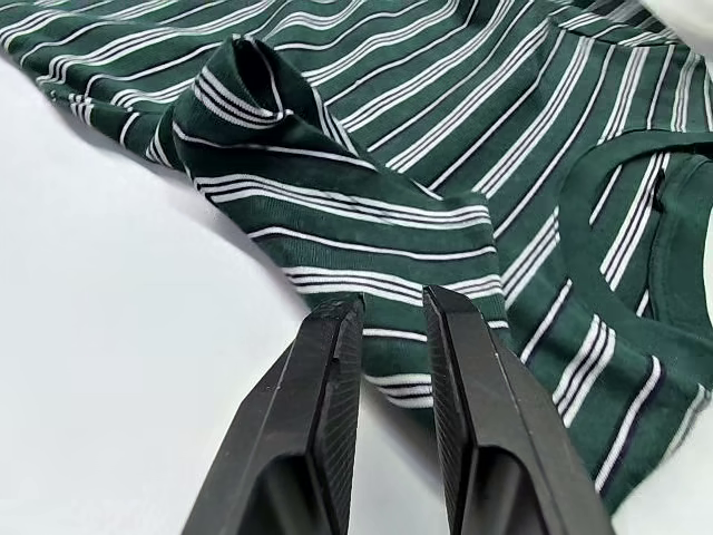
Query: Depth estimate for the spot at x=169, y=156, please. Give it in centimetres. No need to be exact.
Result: 17 centimetres
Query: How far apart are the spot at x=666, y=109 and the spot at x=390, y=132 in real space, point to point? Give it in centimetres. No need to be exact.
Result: 20 centimetres
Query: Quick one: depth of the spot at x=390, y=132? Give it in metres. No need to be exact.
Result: 0.21 metres
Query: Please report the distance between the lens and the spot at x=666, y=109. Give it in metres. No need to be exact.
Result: 0.23 metres
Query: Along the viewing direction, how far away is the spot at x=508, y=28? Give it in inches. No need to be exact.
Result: 10 inches
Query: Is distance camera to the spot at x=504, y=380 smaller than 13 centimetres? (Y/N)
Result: Y
